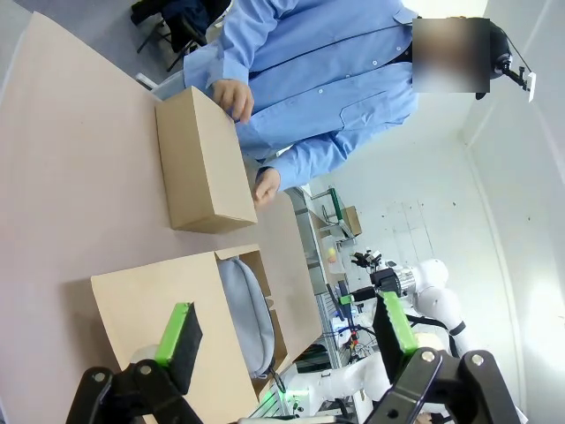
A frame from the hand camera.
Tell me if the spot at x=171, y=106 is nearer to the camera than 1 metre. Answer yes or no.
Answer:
Yes
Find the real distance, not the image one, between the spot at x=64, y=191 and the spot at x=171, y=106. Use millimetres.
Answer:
Best guess: 272 millimetres.
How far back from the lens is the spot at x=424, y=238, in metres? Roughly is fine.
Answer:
3.36 metres from the camera.
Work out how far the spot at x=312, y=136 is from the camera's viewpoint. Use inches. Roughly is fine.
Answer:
I'd say 34 inches.
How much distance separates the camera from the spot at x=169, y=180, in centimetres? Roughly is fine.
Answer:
Estimated at 51 centimetres.
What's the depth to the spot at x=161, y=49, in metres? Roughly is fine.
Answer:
It's about 2.18 metres away.
